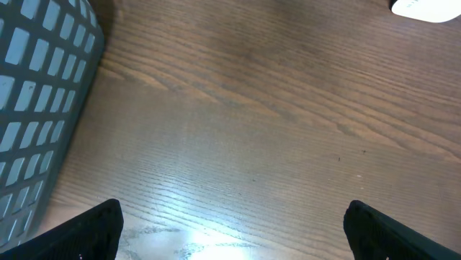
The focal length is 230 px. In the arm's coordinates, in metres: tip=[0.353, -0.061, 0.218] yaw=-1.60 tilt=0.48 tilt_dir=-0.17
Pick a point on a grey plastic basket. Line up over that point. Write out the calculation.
Grey plastic basket: at (52, 40)
Spot straight below the gripper: (219, 157)
Offset right in the image: about -0.149 m
Offset up in the image: about 0.113 m
Image right, in the arm's axes = (cos(yaw), sin(yaw)) = (cos(-1.60), sin(-1.60)) = (-0.029, -1.000)
Image up, in the arm's axes = (-sin(yaw), cos(yaw)) = (1.000, -0.029)
Move = offset right * image right + offset up * image up = -0.149 * (-0.029, -1.000) + 0.113 * (1.000, -0.029) = (0.117, 0.146) m
New position = tip + move = (0.353, -0.061) + (0.117, 0.146) = (0.470, 0.085) m
Length of the move = sqrt(0.117^2 + 0.146^2) = 0.187 m
Lined up before the move (within 0.02 m)? 0.187 >= 0.02, so no
